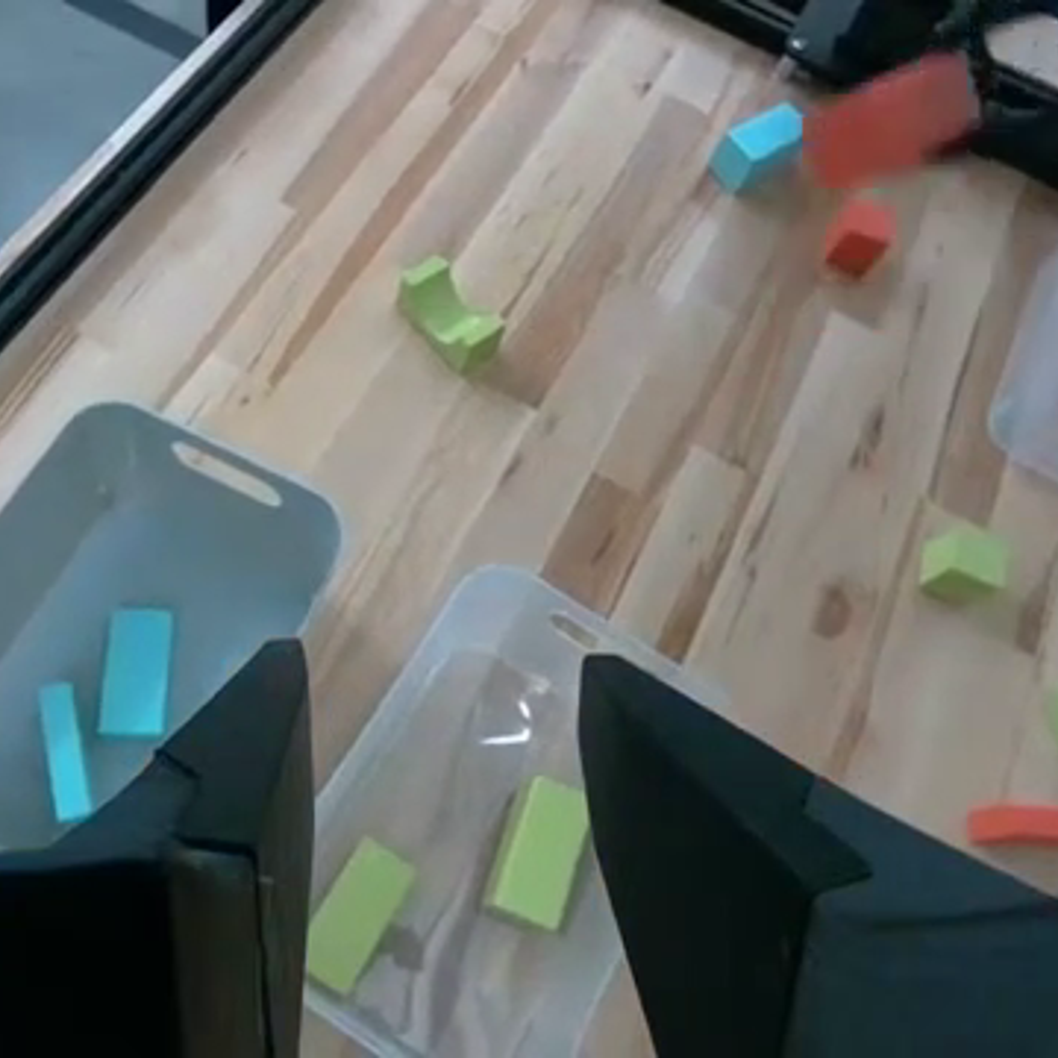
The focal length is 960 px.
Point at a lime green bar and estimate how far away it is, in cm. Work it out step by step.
Pixel: (542, 841)
Edge pixels: (521, 920), (558, 784)
Apparent span = √((558 - 521)² + (920 - 784)²) = 141 px
Real span ≈ 6.1 cm
Depth = focal length · real span / apparent span = 960 · 6.1 / 141 = 41.5 cm
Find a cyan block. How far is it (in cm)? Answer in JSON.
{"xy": [759, 148], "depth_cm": 62.3}
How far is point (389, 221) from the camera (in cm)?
59.9
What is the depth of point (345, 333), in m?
0.561
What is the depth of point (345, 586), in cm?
49.8
